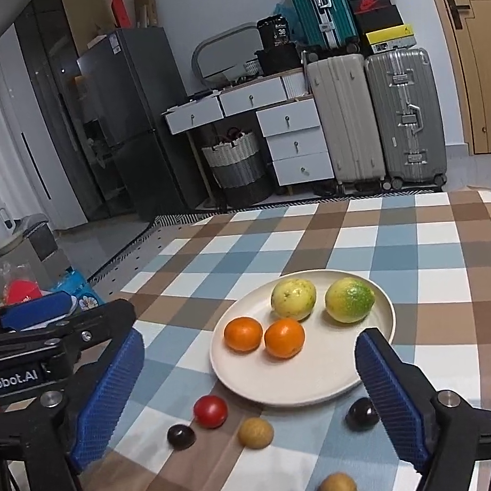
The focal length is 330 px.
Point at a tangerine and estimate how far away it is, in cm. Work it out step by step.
Position in the image: (286, 336)
Edge pixels: (264, 338), (304, 338)
Size in the image = 304 - 264 = 40 px
Actual size: about 4.0 cm
Depth = focal length * actual size / size in the image = 330 * 4.0 / 40 = 33.0 cm
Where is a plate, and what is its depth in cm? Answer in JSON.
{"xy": [321, 372], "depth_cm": 29.8}
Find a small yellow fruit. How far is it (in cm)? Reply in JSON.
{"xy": [256, 432], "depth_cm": 23.7}
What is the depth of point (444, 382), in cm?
23.7
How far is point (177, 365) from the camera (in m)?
0.369
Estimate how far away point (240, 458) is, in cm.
24.1
